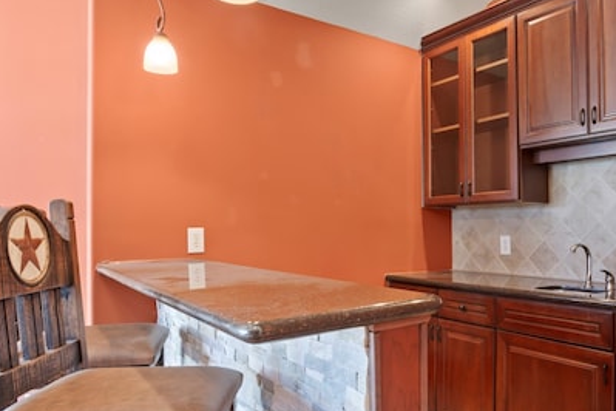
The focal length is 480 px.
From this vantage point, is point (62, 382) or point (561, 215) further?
point (561, 215)

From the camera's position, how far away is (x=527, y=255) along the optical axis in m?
2.89

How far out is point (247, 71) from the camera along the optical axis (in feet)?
8.96

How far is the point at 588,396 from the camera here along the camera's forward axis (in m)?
1.94

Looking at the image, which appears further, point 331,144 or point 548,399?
point 331,144

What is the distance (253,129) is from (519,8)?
1.67 m

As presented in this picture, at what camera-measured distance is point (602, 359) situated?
1890 mm

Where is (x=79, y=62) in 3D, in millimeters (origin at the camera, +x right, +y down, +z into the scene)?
(-1189, -754, 2804)

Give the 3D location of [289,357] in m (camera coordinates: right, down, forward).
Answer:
(-0.04, 0.42, 1.32)

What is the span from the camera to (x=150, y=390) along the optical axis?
3.69ft

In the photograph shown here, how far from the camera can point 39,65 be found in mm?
2806

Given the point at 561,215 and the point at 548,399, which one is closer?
the point at 548,399

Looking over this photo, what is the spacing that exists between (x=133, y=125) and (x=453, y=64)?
2013 millimetres

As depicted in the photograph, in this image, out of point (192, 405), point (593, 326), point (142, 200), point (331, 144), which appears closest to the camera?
point (192, 405)

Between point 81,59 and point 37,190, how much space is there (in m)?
0.73

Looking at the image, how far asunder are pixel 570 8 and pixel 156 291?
2.41 meters

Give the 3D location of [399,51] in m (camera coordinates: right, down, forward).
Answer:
(0.64, -1.05, 3.27)

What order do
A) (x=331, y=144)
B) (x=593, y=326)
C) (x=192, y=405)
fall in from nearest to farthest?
(x=192, y=405)
(x=593, y=326)
(x=331, y=144)

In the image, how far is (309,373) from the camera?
3.99ft

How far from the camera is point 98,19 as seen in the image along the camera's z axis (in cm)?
240

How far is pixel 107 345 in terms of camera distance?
5.97ft

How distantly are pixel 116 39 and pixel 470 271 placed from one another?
254cm

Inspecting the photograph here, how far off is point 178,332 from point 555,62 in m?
2.33
